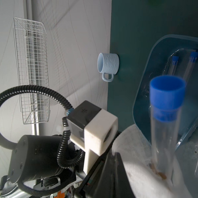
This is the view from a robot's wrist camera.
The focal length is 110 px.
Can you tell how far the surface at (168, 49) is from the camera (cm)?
26.2 centimetres.

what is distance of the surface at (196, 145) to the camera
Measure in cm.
22.7 centimetres.

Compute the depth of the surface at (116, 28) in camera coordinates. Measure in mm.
558 millimetres.

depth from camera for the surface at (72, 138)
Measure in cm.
14.2 centimetres.

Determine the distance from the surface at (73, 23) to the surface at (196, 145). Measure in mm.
681 millimetres.

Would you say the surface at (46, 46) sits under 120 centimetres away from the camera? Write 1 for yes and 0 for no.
1

